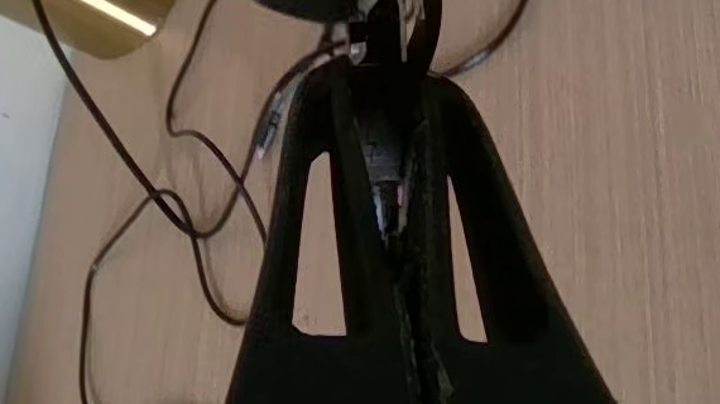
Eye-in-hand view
> Is the spot at (646, 254) in front of the spot at (134, 374), as seen from the camera?
yes
> Please compute the straight-line distance between the spot at (140, 49) and the spot at (104, 354). I need it in inches.
7.9 inches
> For this image, determine the depth of the spot at (233, 96). I need it in inches.
19.1 inches
